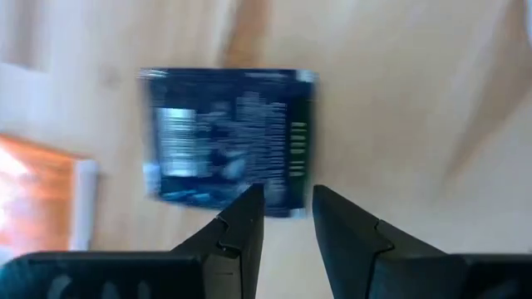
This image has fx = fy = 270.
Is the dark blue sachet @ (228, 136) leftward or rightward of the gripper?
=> The dark blue sachet @ (228, 136)? left.
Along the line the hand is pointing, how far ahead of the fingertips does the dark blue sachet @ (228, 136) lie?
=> Approximately 2.2 centimetres.
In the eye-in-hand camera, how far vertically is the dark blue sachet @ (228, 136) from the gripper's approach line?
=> Estimate: 2.0 centimetres up.
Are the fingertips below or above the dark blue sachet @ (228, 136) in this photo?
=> In the photo, the fingertips are below the dark blue sachet @ (228, 136).
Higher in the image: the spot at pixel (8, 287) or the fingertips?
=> The fingertips are higher in the image.
